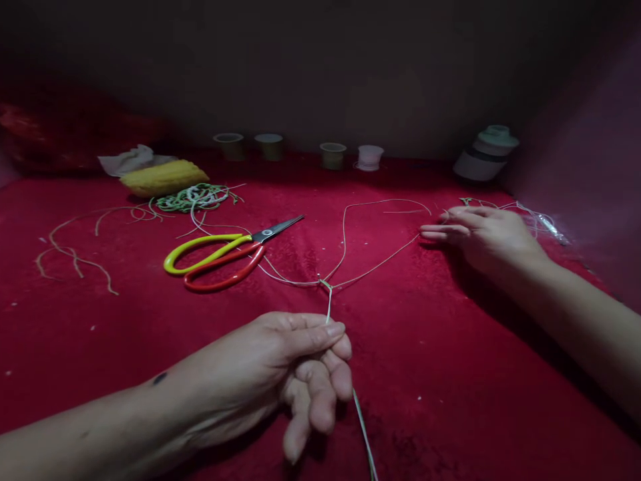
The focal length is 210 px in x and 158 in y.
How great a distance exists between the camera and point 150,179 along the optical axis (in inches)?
12.62

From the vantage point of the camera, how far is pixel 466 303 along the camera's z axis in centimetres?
20.2

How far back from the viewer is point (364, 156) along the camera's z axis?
0.386 m

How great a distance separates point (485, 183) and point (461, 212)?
23.0 centimetres

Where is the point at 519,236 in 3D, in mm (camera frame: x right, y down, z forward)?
(176, -5, 161)

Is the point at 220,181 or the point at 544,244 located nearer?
the point at 544,244

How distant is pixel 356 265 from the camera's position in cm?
24.4

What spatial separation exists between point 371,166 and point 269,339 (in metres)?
0.393

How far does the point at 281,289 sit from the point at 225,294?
0.053 m

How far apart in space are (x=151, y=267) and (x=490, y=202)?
19.17 inches

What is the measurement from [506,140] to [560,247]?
234 millimetres

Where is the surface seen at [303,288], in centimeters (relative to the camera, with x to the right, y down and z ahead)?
(-1.6, 6.7, 22.8)

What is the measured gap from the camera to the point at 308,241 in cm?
27.2

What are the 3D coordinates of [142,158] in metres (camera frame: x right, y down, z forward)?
(-0.278, -0.175, 0.392)

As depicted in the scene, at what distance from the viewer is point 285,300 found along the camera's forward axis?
0.714 feet

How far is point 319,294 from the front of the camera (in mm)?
219

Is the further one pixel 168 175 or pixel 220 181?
pixel 220 181

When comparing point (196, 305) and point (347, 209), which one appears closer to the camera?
point (196, 305)

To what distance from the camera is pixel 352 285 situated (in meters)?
0.225

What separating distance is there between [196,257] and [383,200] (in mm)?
268

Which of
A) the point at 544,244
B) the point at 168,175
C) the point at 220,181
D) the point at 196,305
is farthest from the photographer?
the point at 220,181

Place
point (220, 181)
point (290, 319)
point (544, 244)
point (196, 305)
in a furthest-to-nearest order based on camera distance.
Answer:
point (220, 181), point (544, 244), point (196, 305), point (290, 319)

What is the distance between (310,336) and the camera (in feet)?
0.508
